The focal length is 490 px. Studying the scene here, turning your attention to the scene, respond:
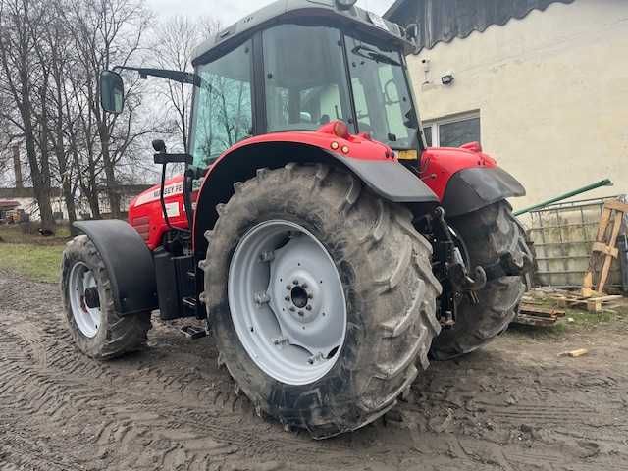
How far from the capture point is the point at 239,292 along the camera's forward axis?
3.05m

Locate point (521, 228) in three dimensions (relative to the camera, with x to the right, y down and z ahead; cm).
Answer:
(153, -5, 359)

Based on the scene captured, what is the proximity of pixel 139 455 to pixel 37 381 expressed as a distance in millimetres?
1666

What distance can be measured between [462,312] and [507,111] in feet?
17.1

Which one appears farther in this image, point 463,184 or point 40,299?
point 40,299

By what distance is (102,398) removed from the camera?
3.36 metres

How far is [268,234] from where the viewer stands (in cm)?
292

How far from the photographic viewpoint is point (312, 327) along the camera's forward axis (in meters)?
2.83

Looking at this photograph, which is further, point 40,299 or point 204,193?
point 40,299

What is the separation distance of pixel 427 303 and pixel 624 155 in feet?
18.7

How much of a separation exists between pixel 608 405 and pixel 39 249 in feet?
56.4

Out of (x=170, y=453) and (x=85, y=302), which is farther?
(x=85, y=302)

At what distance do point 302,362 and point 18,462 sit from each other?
1.60 metres

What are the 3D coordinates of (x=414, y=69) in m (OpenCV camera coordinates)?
(1.85, -3.06, 8.95)

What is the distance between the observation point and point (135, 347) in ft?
13.6

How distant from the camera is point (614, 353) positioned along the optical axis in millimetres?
3996

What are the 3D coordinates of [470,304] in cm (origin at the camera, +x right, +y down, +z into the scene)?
(111, 49, 347)

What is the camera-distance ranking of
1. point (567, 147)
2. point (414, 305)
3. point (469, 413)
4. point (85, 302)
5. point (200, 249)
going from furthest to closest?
1. point (567, 147)
2. point (85, 302)
3. point (200, 249)
4. point (469, 413)
5. point (414, 305)

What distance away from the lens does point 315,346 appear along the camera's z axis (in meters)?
2.88

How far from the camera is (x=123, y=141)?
22031 mm

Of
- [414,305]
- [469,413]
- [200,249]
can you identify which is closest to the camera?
[414,305]

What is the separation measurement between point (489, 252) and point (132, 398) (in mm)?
2616

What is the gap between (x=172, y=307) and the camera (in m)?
3.74
